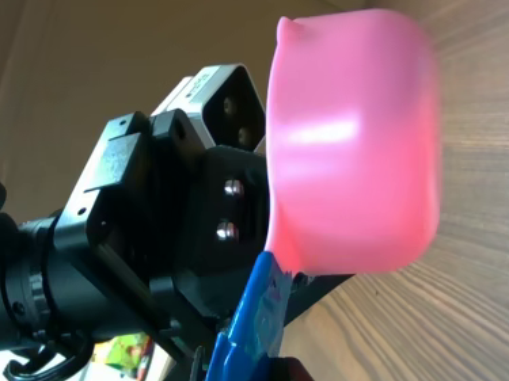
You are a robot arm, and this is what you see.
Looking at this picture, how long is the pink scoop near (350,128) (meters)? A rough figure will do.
0.07
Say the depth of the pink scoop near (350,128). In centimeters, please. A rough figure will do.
10
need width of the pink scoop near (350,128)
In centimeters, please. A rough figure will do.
4
